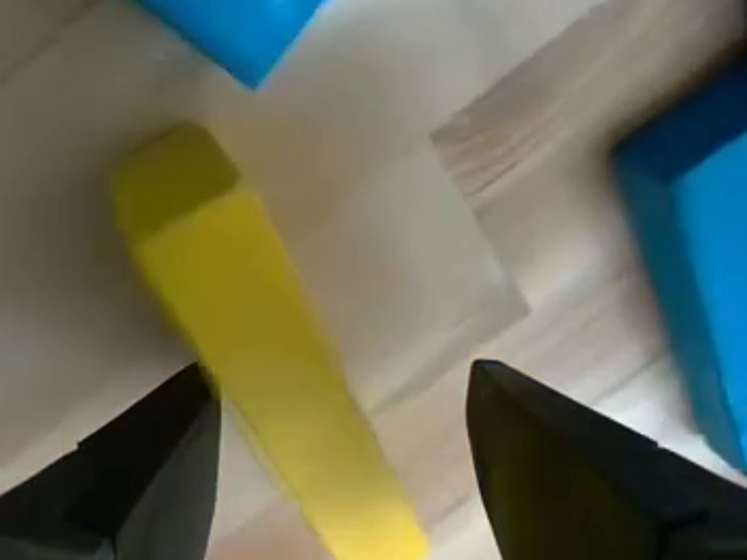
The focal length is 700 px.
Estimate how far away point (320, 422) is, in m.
0.101
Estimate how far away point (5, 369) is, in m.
0.103
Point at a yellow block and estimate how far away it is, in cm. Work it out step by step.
Pixel: (267, 369)
Edges: (216, 389), (324, 330)
Apparent size = sqrt((324 - 216)^2 + (389 - 330)^2) = 123 px
Actual size: about 1.6 cm
Depth = focal length * actual size / apparent size = 700 * 1.6 / 123 = 9.1 cm
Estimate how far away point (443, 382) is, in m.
0.131
